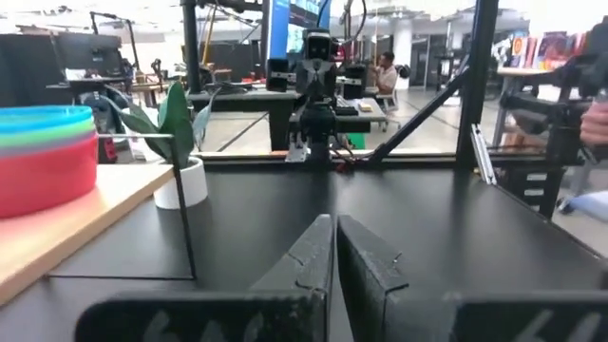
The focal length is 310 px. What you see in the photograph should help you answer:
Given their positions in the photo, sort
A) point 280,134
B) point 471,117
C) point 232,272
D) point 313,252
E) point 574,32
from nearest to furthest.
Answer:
1. point 313,252
2. point 232,272
3. point 471,117
4. point 280,134
5. point 574,32

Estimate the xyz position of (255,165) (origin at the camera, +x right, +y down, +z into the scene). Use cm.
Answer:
(-13.1, -2.2, 78.6)

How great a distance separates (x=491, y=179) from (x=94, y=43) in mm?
4861

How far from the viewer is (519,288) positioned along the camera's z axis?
34.7cm

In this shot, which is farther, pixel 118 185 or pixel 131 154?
pixel 131 154

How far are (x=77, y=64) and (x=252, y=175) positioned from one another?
442.5 cm

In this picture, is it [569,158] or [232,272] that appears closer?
[232,272]

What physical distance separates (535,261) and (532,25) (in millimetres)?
3739

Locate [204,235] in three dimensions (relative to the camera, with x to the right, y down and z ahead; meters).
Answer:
(-0.157, 0.094, 0.474)

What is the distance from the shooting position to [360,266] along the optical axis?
0.241ft

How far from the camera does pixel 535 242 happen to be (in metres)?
0.434

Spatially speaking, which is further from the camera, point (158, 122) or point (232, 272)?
point (158, 122)

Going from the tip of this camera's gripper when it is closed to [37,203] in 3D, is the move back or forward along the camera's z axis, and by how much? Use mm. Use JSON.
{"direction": "forward", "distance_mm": 117}

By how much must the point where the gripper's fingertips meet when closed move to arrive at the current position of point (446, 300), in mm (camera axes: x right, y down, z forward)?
(7, -3, -71)

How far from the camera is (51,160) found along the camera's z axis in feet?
0.754

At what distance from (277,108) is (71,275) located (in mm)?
878

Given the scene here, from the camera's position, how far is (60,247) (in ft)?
0.633

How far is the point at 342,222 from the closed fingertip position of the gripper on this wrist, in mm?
12

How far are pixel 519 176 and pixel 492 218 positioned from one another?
0.328 m

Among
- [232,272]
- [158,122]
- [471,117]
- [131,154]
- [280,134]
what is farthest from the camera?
[131,154]

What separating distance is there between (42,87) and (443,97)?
4.910 metres

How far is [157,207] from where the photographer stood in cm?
57.2

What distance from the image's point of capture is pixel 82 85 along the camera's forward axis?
154.12 inches

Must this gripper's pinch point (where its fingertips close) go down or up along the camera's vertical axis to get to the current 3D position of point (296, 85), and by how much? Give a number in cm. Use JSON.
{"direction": "up", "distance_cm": 17.8}

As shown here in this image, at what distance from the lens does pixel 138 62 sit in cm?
428.0

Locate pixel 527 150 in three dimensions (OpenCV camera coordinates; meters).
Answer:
(0.574, -0.062, 0.792)

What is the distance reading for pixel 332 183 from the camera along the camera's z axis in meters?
0.667
